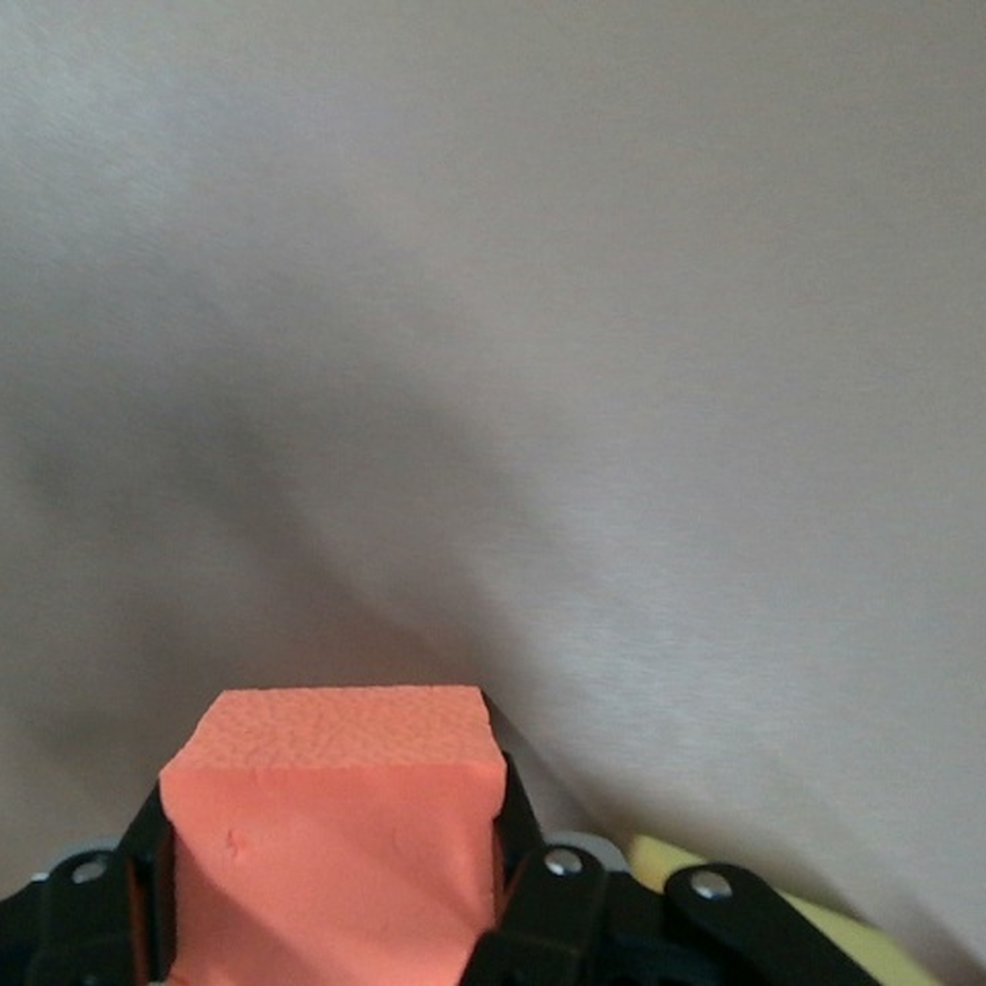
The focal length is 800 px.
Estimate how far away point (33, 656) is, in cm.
18.9
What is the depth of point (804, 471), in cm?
18.3
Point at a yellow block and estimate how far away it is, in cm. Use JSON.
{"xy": [859, 935], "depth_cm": 17.7}
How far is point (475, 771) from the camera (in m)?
0.128
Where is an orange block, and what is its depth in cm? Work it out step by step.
Location: (331, 812)
Endpoints: (177, 836), (491, 836)
Span in pixels = 491 - 177 = 314 px
Real span ≈ 5.1 cm
Distance from the camera = focal length * real span / span in pixels = 800 * 5.1 / 314 = 13.0 cm
